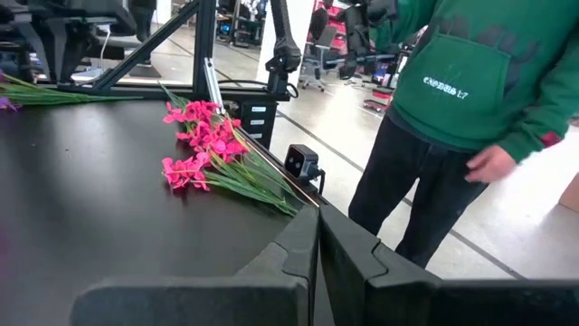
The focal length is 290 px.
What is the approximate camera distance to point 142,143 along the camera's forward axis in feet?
1.614

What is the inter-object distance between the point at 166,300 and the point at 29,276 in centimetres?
30.4

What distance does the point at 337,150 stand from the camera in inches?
122.86

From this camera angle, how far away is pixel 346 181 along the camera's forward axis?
255.5 cm

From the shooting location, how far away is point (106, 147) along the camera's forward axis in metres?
0.459

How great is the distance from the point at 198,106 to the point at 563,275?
259.6 centimetres

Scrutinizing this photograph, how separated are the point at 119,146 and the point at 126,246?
0.779ft

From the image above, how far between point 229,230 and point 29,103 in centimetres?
48.8

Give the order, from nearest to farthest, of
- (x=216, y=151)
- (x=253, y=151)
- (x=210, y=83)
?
(x=216, y=151)
(x=253, y=151)
(x=210, y=83)

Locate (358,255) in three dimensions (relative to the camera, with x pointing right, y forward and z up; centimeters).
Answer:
(1.5, 6.7, -2.0)

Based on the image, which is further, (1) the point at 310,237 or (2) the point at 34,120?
(2) the point at 34,120

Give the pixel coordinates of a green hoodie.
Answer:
(470, 100)

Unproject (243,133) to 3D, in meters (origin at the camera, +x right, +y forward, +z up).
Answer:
(-0.101, 0.615, 0.068)

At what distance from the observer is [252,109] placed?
0.872 metres

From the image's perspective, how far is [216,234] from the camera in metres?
0.337

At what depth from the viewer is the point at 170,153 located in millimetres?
483

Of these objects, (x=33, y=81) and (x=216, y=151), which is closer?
(x=216, y=151)

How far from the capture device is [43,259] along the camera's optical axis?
262 mm
